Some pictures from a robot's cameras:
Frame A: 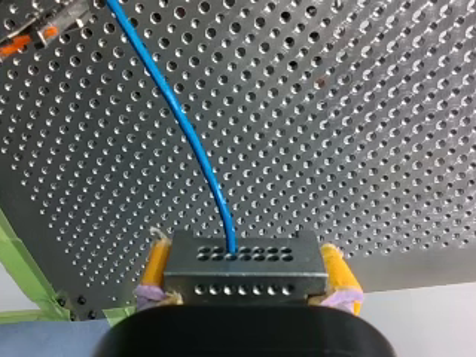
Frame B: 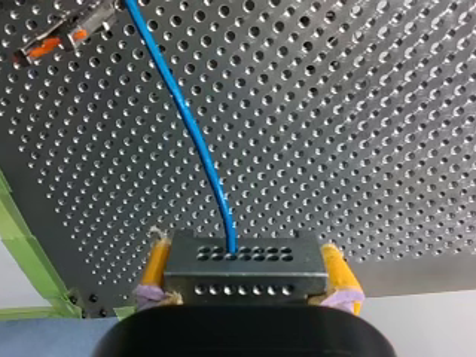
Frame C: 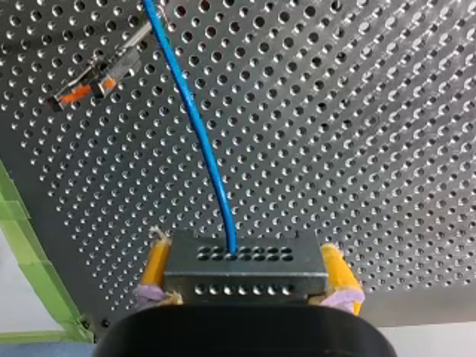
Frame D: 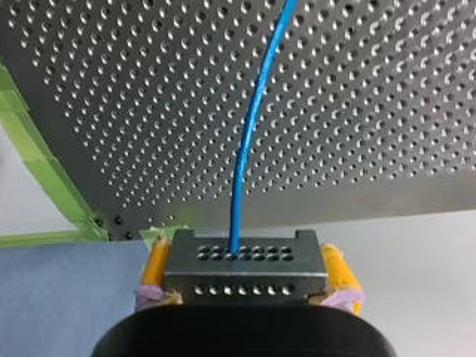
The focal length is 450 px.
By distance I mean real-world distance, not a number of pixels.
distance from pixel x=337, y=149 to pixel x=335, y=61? about 10.0 cm
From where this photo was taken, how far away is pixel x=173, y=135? about 47.7 cm
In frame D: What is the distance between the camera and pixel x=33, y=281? about 76.5 cm
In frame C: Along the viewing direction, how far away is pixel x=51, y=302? about 57.8 cm
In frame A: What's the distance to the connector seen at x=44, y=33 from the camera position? about 20.8 cm
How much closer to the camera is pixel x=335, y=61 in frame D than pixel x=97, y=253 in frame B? 13.3 cm
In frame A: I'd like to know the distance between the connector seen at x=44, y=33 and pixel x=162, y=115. about 20.6 cm
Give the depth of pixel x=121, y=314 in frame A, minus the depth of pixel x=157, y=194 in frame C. 12.6 cm
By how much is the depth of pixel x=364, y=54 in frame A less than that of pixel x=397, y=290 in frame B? 15.8 cm
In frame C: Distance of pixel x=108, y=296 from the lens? about 56.1 cm
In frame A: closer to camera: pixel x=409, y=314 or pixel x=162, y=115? pixel x=162, y=115
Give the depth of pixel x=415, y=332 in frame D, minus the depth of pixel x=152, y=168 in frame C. 37.1 cm
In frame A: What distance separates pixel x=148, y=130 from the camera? about 42.2 cm
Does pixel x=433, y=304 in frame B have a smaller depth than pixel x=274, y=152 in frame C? nope
